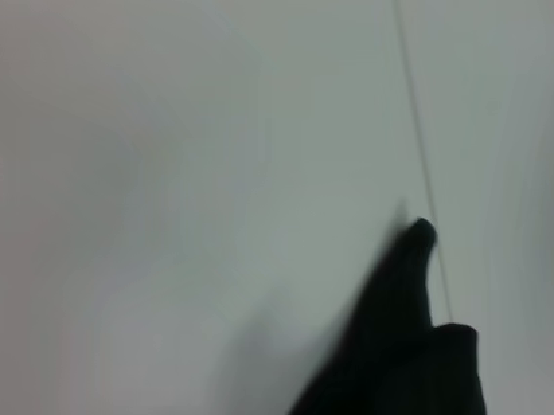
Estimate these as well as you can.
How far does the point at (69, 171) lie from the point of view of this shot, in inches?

6.4 inches

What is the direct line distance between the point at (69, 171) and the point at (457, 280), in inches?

12.2 inches

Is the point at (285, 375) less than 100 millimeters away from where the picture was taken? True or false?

false

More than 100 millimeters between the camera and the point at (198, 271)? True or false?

true

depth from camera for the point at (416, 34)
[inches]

15.3 inches

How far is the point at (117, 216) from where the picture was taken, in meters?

0.175 meters

